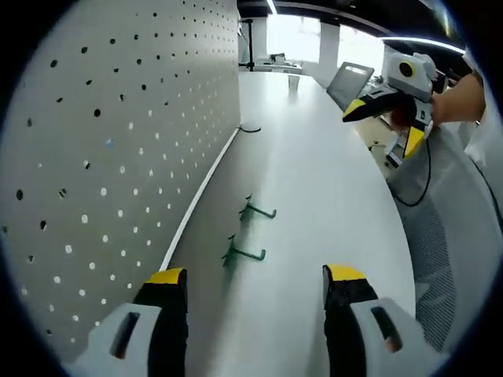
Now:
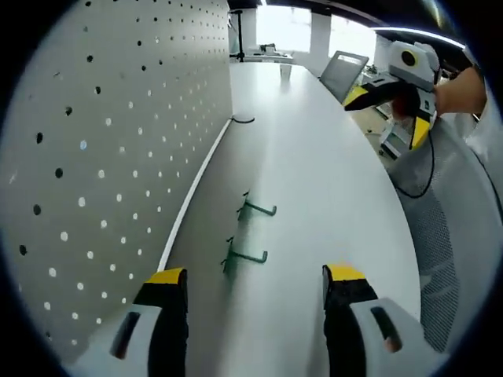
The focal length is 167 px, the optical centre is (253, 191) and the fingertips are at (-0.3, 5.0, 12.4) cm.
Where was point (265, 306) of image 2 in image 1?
[264, 304]
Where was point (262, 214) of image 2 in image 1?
[262, 217]
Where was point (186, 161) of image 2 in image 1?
[196, 165]
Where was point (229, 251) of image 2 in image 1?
[230, 247]
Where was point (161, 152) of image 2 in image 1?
[173, 155]
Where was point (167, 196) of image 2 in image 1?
[176, 196]
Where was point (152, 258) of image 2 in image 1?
[154, 260]
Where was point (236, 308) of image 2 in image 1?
[234, 301]
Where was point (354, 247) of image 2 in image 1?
[350, 251]
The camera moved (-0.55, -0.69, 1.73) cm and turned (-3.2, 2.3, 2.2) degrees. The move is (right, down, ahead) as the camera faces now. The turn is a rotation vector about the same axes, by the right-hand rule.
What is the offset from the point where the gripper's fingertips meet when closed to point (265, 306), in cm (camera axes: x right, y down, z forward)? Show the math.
Same point in image 1: (264, 304)
Lens distortion: too large to triangulate
Depth ≈ 13.7 cm
Right of the camera ≈ 1.2 cm
Down from the camera ≈ 11.4 cm
From the fingertips = (right, down, depth) - fingertips = (1.2, 11.4, 13.7) - (-0.3, 5.0, 12.4) = (1.5, 6.4, 1.3) cm
If I closed now, would that point be between the fingertips? no
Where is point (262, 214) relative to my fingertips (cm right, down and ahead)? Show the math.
Same point in image 1: (262, 217)
Lens distortion: small
With the camera's turn undone = (262, 217) rotated by (3.2, -2.3, -2.2) degrees = (256, 207)
Disparity in y = 207 - 214 = -7 px, too small to triangulate
Depth ≈ 20.8 cm
Right of the camera = (x - centre x) × depth / focal length = (262 - 253) × 20.8 / 167 = 1.1 cm
Down from the camera = (y - centre y) × depth / focal length = (214 - 191) × 20.8 / 167 = 2.9 cm
From the fingertips = (right, down, depth) - fingertips = (1.1, 2.9, 20.8) - (-0.3, 5.0, 12.4) = (1.4, -2.1, 8.4) cm
If I closed now, would that point be between the fingertips? no
